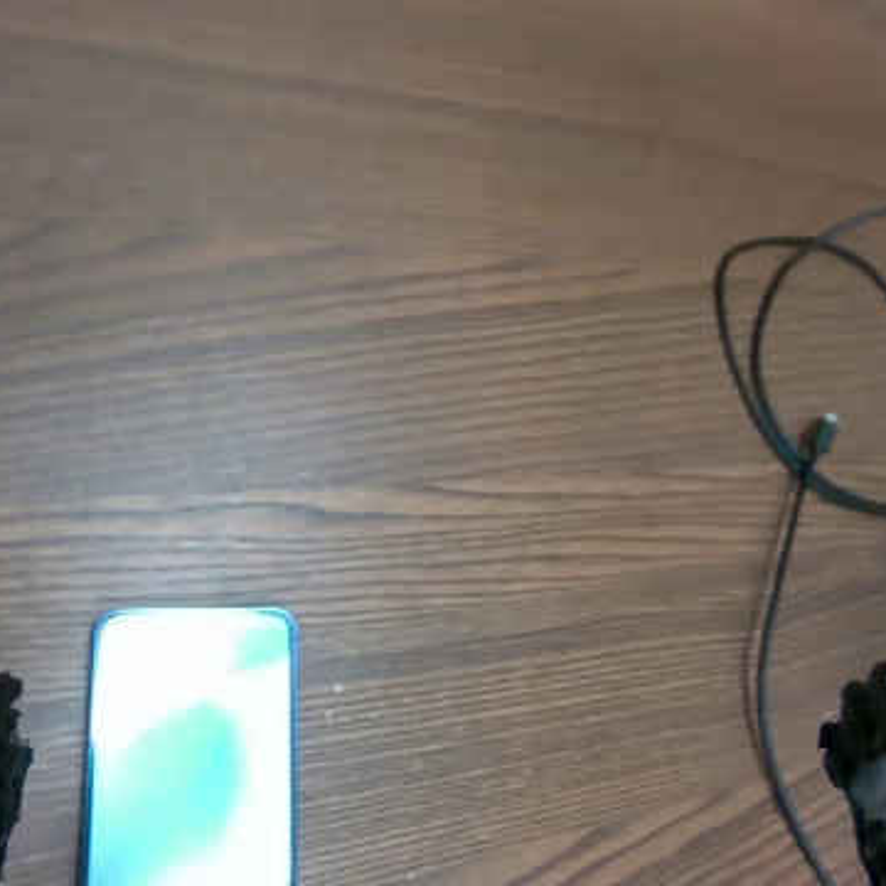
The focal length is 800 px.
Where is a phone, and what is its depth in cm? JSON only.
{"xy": [193, 665], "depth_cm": 30.5}
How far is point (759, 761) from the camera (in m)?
0.412
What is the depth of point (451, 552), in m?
0.368
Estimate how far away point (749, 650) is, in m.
0.427
